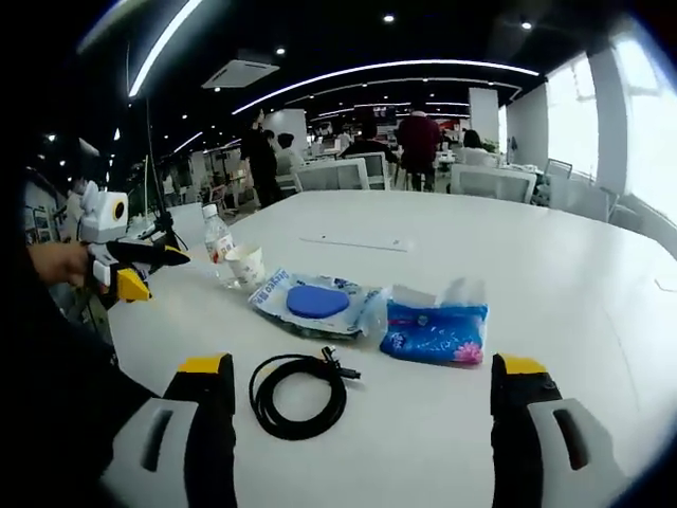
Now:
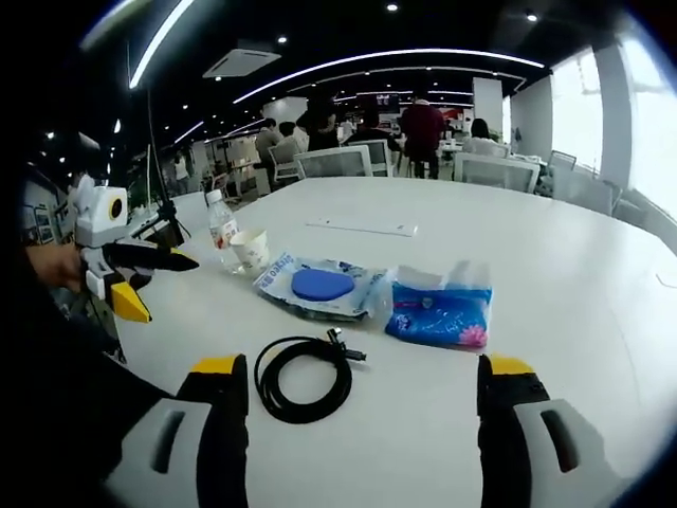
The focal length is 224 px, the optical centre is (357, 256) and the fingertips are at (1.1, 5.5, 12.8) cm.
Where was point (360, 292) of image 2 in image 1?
[354, 310]
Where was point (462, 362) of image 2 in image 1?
[457, 378]
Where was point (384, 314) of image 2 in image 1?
[378, 333]
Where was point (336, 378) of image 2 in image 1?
[331, 396]
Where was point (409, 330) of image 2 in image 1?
[404, 348]
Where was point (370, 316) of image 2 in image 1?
[365, 335]
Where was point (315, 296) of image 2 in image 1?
[310, 314]
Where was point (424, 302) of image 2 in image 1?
[420, 319]
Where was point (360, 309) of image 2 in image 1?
[354, 327]
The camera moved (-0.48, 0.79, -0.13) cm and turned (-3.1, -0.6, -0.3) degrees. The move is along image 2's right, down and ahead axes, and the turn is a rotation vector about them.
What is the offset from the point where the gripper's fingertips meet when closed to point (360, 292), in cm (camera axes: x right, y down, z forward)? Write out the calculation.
In image 1: (354, 310)
Lens distortion: small
Corrected for the turn = (354, 310) rotated by (3.1, 0.6, 0.3) degrees = (356, 297)
Disparity in y = 297 - 292 = 5 px, too small to triangulate
Depth ≈ 34.4 cm
Right of the camera = (x - centre x) · depth / focal length = (360 - 357) · 34.4 / 224 = 0.5 cm
Down from the camera = (y - centre y) · depth / focal length = (292 - 256) · 34.4 / 224 = 5.5 cm
Offset = (right, down, depth) - fingertips = (0.5, 5.5, 34.4) - (1.1, 5.5, 12.8) = (-0.6, 0.0, 21.6) cm
Between the fingers? no
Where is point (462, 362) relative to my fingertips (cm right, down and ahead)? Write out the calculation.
In image 1: (457, 378)
Lens distortion: too large to triangulate
Depth ≈ 22.8 cm
Right of the camera ≈ 12.7 cm
Down from the camera ≈ 12.8 cm
Offset = (right, down, depth) - fingertips = (12.7, 12.8, 22.8) - (1.1, 5.5, 12.8) = (11.6, 7.3, 10.0) cm
Between the fingers? no
